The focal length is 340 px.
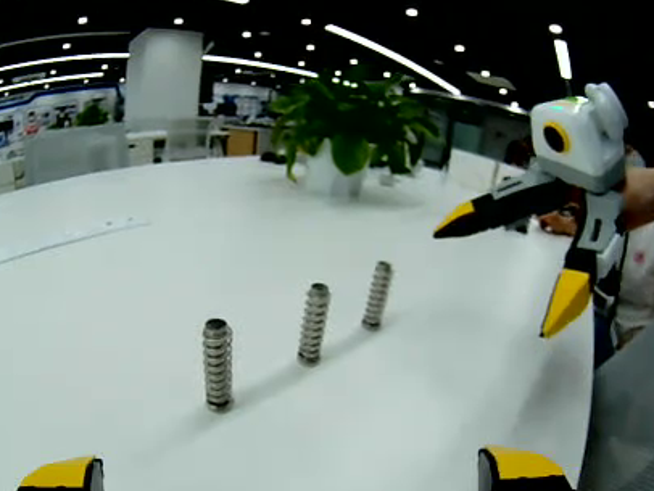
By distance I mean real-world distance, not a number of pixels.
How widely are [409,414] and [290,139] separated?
2.188 ft

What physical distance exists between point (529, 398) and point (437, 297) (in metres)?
0.162

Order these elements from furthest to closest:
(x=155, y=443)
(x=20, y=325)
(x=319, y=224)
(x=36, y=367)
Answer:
(x=319, y=224), (x=20, y=325), (x=36, y=367), (x=155, y=443)

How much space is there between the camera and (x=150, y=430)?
152 mm

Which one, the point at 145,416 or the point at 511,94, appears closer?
the point at 145,416

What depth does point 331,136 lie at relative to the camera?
26.62 inches

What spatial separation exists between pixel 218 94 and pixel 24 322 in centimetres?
646.6

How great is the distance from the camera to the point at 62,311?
9.23 inches

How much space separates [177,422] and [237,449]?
0.040 m

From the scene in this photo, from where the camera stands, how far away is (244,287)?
0.323 m

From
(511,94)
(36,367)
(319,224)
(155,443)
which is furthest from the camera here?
(511,94)

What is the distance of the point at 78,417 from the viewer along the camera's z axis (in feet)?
0.470

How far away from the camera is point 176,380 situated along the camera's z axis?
193 millimetres

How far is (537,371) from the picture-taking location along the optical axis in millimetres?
258

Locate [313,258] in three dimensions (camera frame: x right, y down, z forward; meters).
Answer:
(-0.016, 0.015, 0.412)

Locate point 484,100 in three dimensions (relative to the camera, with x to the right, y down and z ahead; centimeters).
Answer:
(310.7, -293.1, 581.3)

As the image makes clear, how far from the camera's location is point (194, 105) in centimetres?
485.5

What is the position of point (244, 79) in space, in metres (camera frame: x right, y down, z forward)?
(-1.479, -3.265, 5.939)

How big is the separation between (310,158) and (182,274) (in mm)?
487

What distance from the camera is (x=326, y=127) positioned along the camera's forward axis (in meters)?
0.673

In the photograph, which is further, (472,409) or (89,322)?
(89,322)

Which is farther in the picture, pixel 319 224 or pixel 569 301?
pixel 319 224

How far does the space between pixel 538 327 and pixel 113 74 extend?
7253 millimetres
